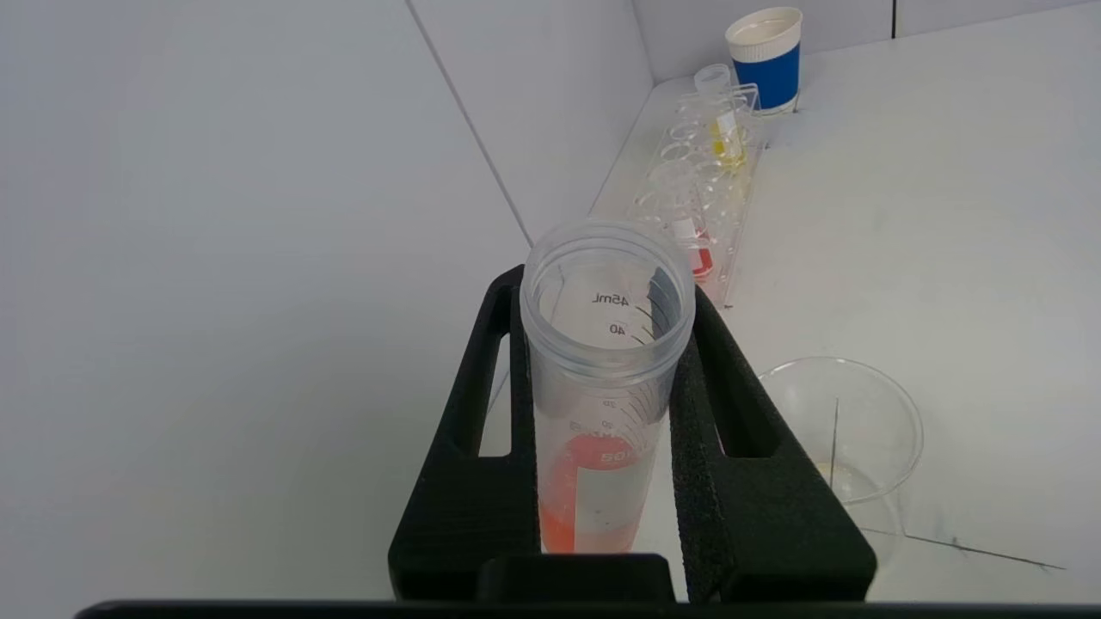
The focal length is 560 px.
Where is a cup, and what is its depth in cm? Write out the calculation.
Pixel: (766, 33)
Edges: (732, 57), (798, 61)
Size in the image = √((798 - 732)² + (61 - 57)²) = 66 px
Physical size ≈ 6.8 cm
Depth = focal length × physical size / size in the image = 560 × 6.8 / 66 = 57.7 cm
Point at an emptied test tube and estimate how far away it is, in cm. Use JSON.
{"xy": [602, 402], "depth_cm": 10.5}
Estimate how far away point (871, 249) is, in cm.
45.2
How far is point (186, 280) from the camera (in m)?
0.266
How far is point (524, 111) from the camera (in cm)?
51.1
